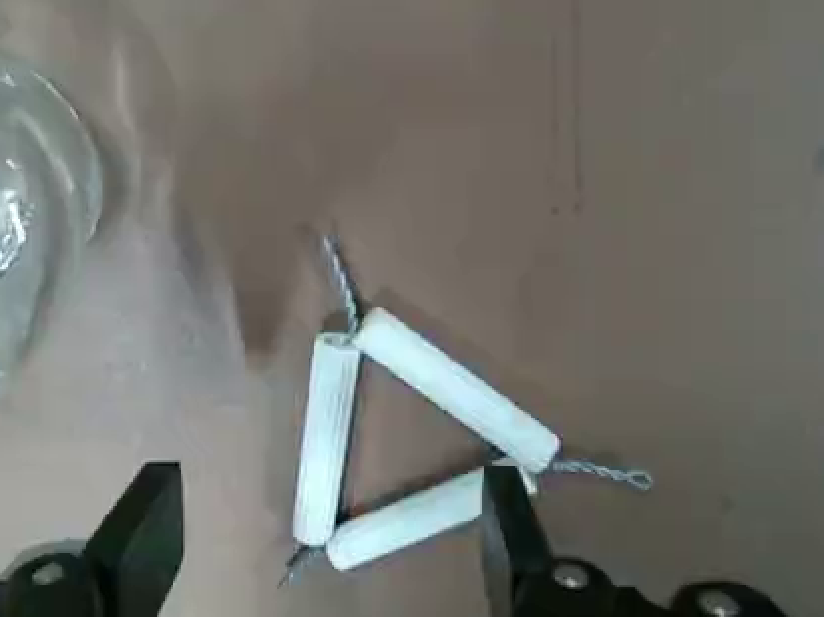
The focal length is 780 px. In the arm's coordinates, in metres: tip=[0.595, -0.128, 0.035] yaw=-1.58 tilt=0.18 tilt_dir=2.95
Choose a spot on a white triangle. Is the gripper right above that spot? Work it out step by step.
White triangle: at (454, 391)
Where the gripper would land: (348, 412)
Offset right in the picture: about 0.026 m
Offset up in the picture: about 0.006 m
Picture right, in the arm's axes = (cos(yaw), sin(yaw)) = (cos(-1.58), sin(-1.58)) = (-0.009, -1.000)
Picture up, in the arm's axes = (-sin(yaw), cos(yaw)) = (1.000, -0.009)
Move = offset right * picture right + offset up * picture up = 0.026 * (-0.009, -1.000) + 0.006 * (1.000, -0.009) = (0.006, -0.026) m
New position = tip + move = (0.595, -0.128) + (0.006, -0.026) = (0.601, -0.154) m
Distance to move = sqrt(0.006^2 + (-0.026)^2) = 0.027 m
Lined up (within 0.02 m)? 0.027 >= 0.02, so no
